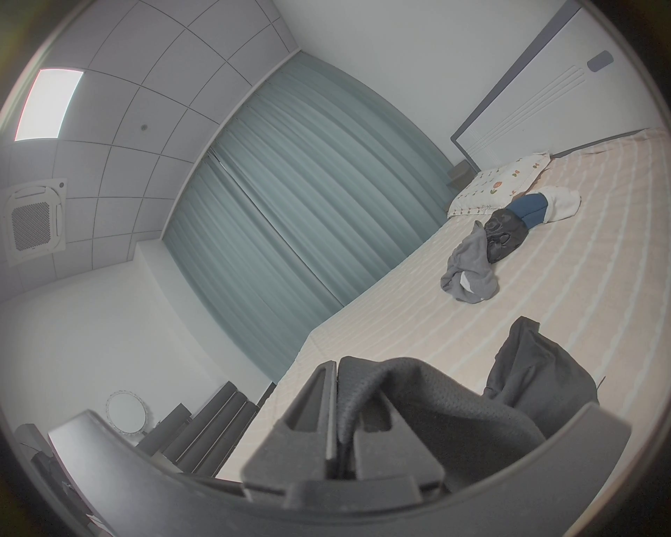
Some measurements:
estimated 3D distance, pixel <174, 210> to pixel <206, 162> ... 0.91 meters
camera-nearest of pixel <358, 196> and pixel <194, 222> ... pixel <358, 196>
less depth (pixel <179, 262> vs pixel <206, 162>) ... pixel <206, 162>
